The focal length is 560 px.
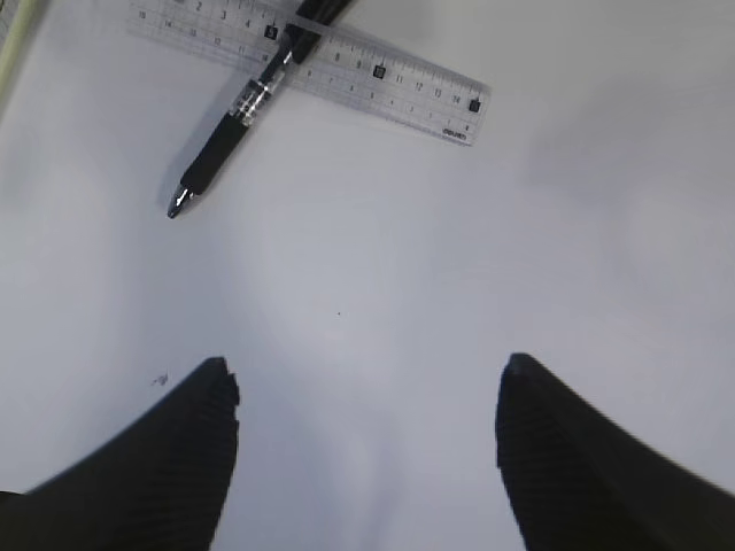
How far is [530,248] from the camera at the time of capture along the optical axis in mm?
293

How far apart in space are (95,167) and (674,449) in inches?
13.67

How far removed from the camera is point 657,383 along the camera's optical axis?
32.1 centimetres

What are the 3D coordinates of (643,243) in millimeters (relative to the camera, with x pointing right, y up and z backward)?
(145, 5, -301)

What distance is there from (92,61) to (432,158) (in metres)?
0.16

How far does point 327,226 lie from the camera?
275mm

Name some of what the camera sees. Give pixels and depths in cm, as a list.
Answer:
- ruler (310, 62): 25.4 cm
- pen (237, 110): 24.9 cm

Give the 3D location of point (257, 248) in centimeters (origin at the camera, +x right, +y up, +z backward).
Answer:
(-5.4, 0.3, -27.3)

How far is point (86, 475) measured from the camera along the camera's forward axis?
0.07m

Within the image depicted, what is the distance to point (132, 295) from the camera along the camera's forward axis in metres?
0.27

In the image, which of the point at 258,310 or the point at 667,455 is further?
the point at 667,455

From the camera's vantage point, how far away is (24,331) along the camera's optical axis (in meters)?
0.27

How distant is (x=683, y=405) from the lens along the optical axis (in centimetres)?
32.7

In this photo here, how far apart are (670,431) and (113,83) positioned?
1.136 feet

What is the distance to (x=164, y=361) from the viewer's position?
27.9cm

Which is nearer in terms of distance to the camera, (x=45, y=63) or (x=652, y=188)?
(x=45, y=63)

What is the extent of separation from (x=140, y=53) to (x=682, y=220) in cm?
27.9

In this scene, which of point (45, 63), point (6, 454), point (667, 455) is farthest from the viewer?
point (667, 455)
